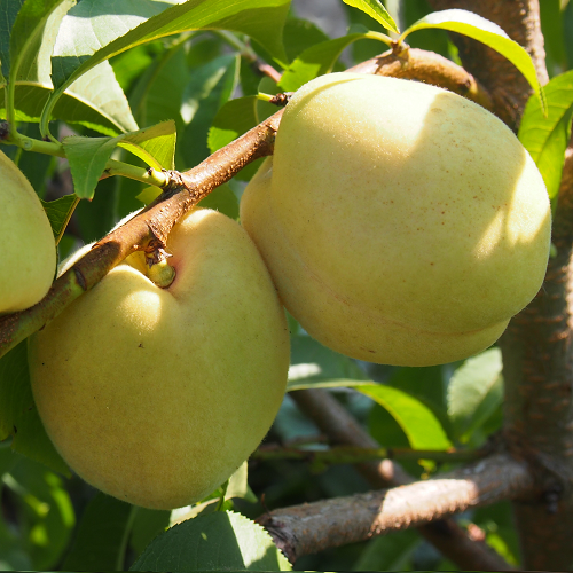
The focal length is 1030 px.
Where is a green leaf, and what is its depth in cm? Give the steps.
Position in the image: (213, 547)
Endpoints: (146, 549), (274, 544)
Span in pixels = √((274 − 146)² + (549 − 544)²) = 128 px
Physical span ≈ 3.2 cm
Depth = focal length × physical span ÷ span in pixels = 1030 × 3.2 ÷ 128 = 25.8 cm
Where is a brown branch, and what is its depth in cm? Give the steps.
Position in the image: (394, 507)
Endpoints: (273, 536), (530, 475)
Span in pixels = √((530 − 273)² + (536 − 475)²) = 264 px
Physical span ≈ 8.2 cm
Depth = focal length × physical span ÷ span in pixels = 1030 × 8.2 ÷ 264 = 32.0 cm
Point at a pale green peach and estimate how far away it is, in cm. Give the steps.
Position in the image: (399, 220)
Endpoints: (280, 128), (518, 309)
Span in pixels = √((518 − 280)² + (309 − 128)²) = 299 px
Physical span ≈ 7.0 cm
Depth = focal length × physical span ÷ span in pixels = 1030 × 7.0 ÷ 299 = 24.1 cm
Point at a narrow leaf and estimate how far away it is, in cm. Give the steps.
Position in the image: (484, 37)
Endpoints: (432, 13), (542, 88)
Span in pixels = √((542 − 432)² + (88 − 13)²) = 133 px
Physical span ≈ 3.5 cm
Depth = focal length × physical span ÷ span in pixels = 1030 × 3.5 ÷ 133 = 27.1 cm
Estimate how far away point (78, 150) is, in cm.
23.2
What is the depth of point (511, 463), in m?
0.382
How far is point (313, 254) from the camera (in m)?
0.248
